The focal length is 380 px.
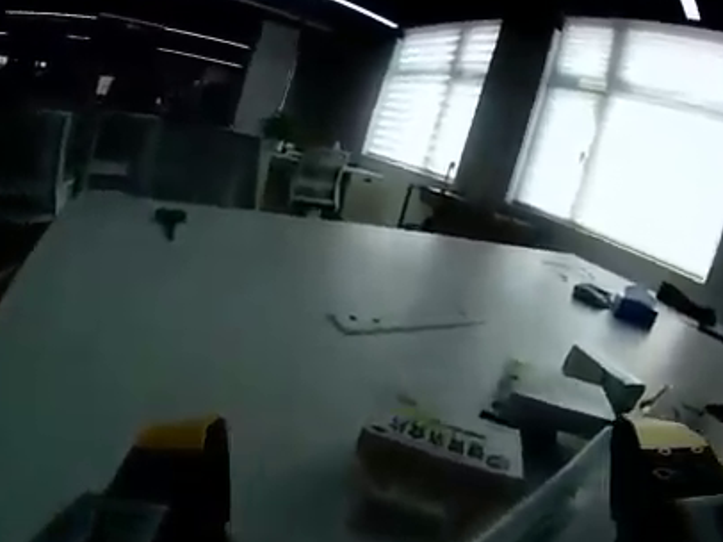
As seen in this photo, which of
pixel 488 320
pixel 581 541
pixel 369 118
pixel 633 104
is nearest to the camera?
pixel 581 541

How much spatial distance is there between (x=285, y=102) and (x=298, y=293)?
5.561 metres

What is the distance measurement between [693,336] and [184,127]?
6.297ft

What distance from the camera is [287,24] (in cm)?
491.2

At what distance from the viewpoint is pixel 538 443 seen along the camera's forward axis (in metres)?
0.337

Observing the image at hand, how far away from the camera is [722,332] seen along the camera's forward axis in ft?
3.303

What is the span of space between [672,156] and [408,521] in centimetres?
262.7

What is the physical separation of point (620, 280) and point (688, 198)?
89.9 cm

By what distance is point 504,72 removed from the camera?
2.887 meters

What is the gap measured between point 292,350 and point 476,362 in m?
0.252

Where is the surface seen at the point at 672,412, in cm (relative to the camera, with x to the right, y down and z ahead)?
(44.8, 22.6, 39.1)

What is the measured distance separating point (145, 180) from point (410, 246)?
966 millimetres

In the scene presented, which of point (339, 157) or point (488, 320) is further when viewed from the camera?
point (339, 157)

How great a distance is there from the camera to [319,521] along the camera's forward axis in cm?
21.9

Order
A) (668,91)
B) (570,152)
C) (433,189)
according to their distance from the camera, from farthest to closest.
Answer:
(433,189), (570,152), (668,91)

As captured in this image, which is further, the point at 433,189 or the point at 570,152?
the point at 433,189

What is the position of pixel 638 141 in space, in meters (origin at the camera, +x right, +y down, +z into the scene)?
(1.846, -0.872, 1.935)

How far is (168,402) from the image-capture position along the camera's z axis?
28.5 centimetres

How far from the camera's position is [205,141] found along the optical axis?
1.241 metres

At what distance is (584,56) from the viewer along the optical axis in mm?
2239

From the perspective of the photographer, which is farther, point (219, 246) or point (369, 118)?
point (369, 118)

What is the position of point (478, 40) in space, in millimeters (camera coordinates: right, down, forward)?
(1114, -2371, 3211)

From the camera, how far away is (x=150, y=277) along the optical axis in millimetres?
483
